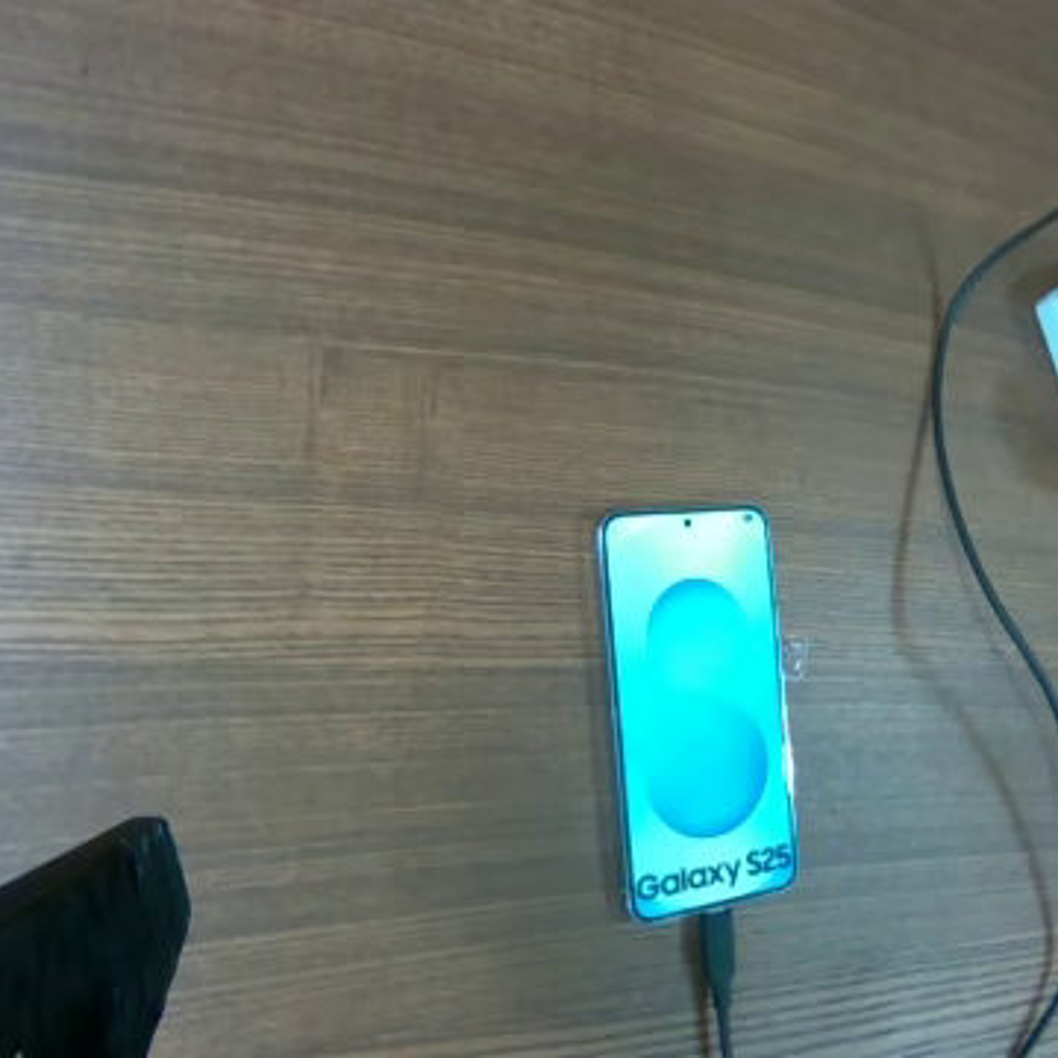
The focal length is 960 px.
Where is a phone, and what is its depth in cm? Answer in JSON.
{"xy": [689, 568], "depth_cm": 35.5}
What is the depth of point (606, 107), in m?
0.365
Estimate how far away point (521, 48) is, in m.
0.352
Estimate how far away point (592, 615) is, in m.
0.345
